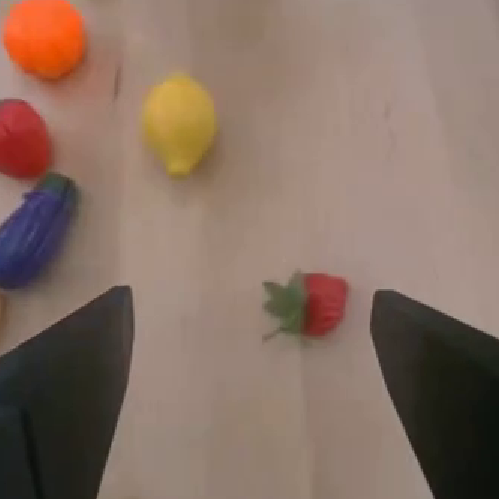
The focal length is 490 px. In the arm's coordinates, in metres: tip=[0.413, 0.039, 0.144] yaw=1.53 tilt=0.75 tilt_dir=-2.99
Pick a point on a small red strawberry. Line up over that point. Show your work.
Small red strawberry: at (309, 303)
Going straight down, the gripper lands at: (283, 379)
Gap right in the picture: about 0.015 m
Gap up in the picture: about 0.033 m
Picture right, in the arm's axes = (cos(yaw), sin(yaw)) = (cos(1.53), sin(1.53)) = (0.041, 0.999)
Picture up, in the arm's axes = (-sin(yaw), cos(yaw)) = (-0.999, 0.041)
Move = gap right * picture right + gap up * picture up = 0.015 * (0.041, 0.999) + 0.033 * (-0.999, 0.041) = (-0.032, 0.016) m
Target = tip + move = (0.413, 0.039) + (-0.032, 0.016) = (0.381, 0.055) m
Distance to move = sqrt((-0.032)^2 + 0.016^2) = 0.036 m
Lined up already (within 0.02 m)? 0.036 >= 0.02, so no
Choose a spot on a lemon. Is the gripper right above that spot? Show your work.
Lemon: at (179, 119)
Going straight down, the gripper lands at: (283, 379)
Gap right in the picture: about -0.047 m
Gap up in the picture: about 0.130 m
Picture right, in the arm's axes = (cos(yaw), sin(yaw)) = (cos(1.53), sin(1.53)) = (0.041, 0.999)
Picture up, in the arm's axes = (-sin(yaw), cos(yaw)) = (-0.999, 0.041)
Move = gap right * picture right + gap up * picture up = -0.047 * (0.041, 0.999) + 0.130 * (-0.999, 0.041) = (-0.132, -0.042) m
Target = tip + move = (0.413, 0.039) + (-0.132, -0.042) = (0.281, -0.003) m
Distance to move = sqrt((-0.132)^2 + (-0.042)^2) = 0.139 m
Lined up (within 0.02 m)? 0.139 >= 0.02, so no
